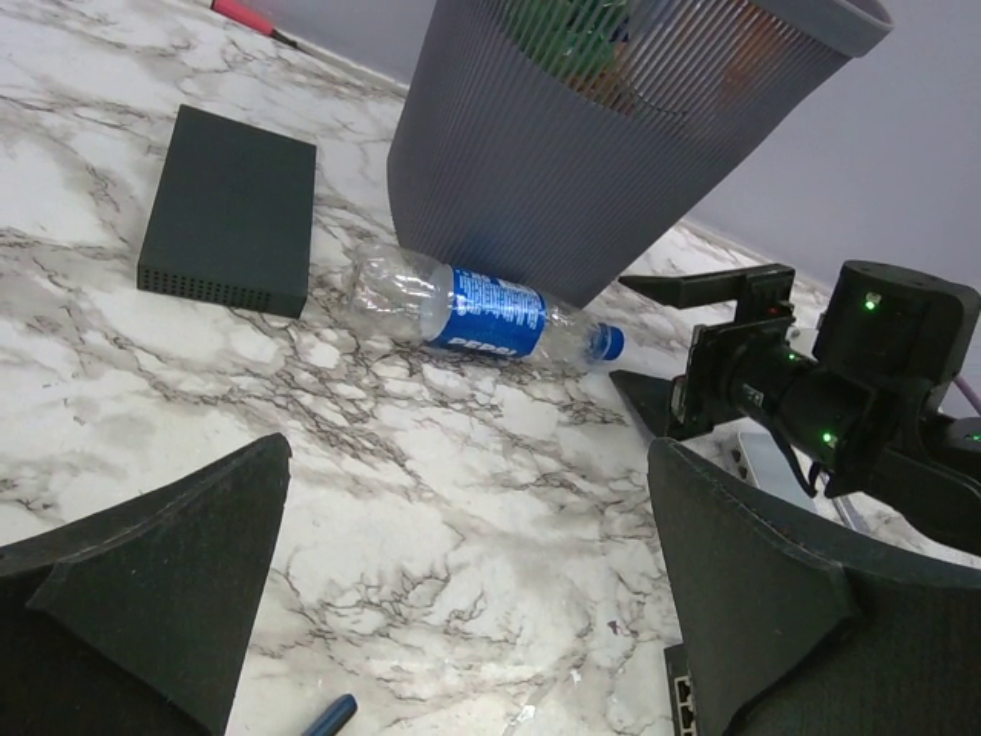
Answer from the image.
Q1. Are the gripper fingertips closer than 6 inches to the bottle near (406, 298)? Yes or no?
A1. No

